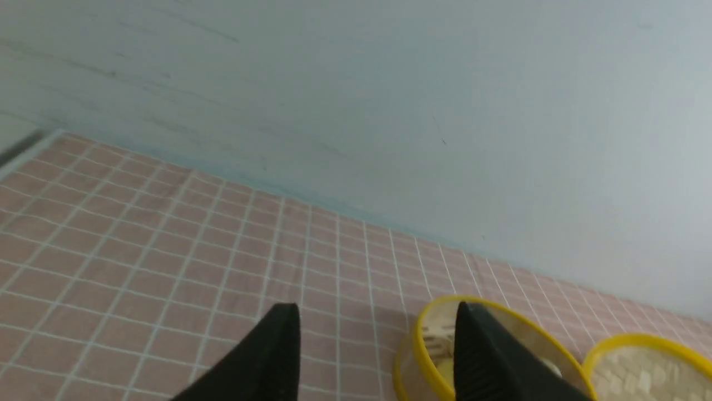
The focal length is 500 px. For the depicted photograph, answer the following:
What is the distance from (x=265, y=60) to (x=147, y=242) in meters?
0.299

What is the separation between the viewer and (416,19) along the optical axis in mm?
691

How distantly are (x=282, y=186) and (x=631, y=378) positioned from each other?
0.573 metres

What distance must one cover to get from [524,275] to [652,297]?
0.912 feet

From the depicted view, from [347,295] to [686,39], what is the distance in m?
0.593

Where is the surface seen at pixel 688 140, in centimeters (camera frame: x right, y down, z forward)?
(51.9, -10.5, 79.4)

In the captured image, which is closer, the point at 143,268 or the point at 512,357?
the point at 512,357

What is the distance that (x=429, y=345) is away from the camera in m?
0.587

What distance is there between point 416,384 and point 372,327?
4.77 inches

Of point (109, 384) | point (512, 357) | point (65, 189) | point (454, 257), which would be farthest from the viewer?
point (454, 257)

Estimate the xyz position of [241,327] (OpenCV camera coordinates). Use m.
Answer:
(-0.126, 0.130, 0.540)

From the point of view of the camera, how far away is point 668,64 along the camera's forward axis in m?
0.727

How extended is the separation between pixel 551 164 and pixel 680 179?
8.73 inches

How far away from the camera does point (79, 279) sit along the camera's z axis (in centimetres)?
51.8

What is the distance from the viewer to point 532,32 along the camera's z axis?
701 millimetres

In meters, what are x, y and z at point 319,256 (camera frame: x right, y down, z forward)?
(-0.057, 0.071, 0.715)

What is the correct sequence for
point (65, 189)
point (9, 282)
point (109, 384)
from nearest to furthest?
point (109, 384)
point (9, 282)
point (65, 189)

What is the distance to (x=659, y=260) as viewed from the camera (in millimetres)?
928

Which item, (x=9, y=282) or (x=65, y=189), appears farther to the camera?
(x=65, y=189)

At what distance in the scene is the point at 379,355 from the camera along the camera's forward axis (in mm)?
580

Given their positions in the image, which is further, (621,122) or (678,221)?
(678,221)

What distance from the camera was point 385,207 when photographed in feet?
2.776

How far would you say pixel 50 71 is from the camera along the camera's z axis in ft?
2.326
